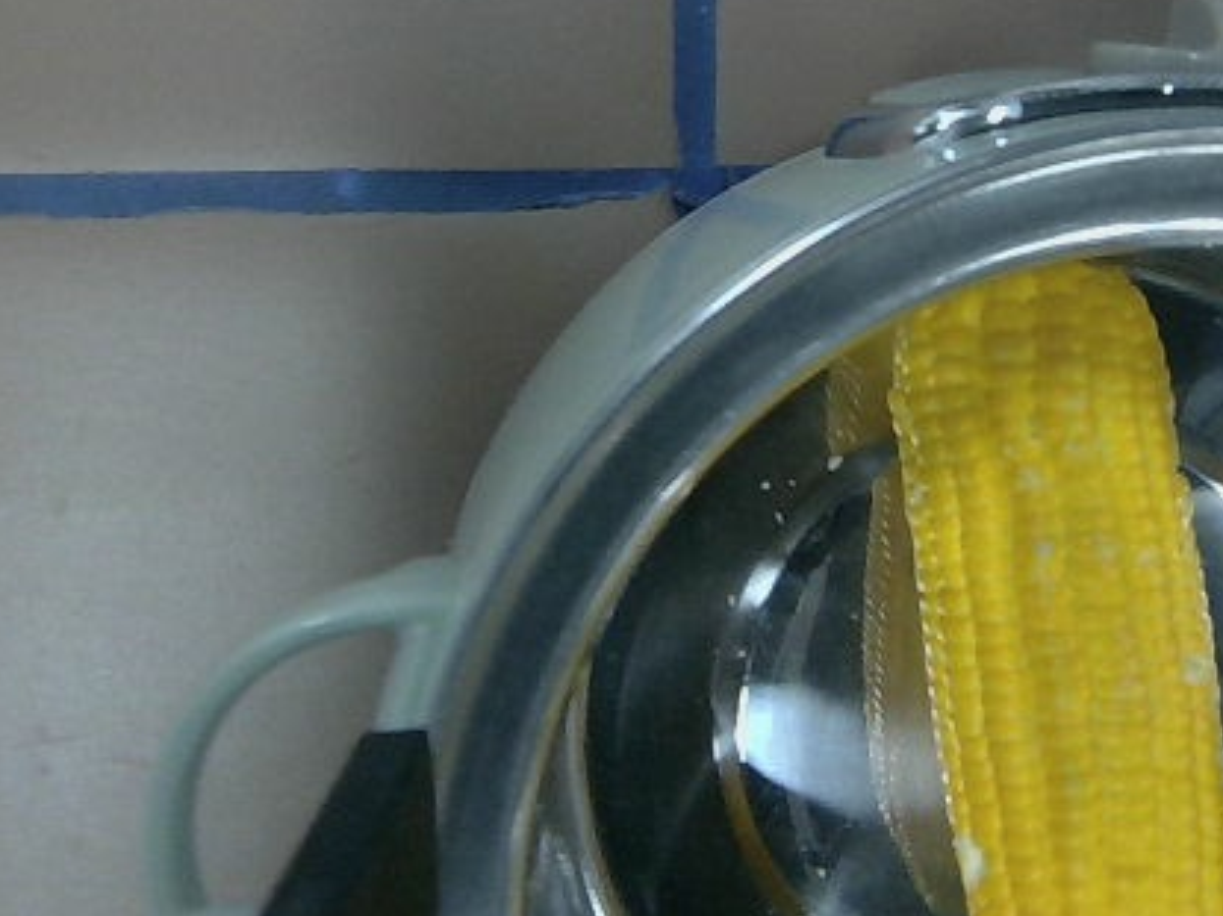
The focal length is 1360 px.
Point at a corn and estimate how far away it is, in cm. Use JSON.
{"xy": [1068, 646], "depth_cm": 26.4}
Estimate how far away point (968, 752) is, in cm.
26.9
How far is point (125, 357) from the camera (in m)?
0.329
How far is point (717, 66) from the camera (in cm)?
34.1
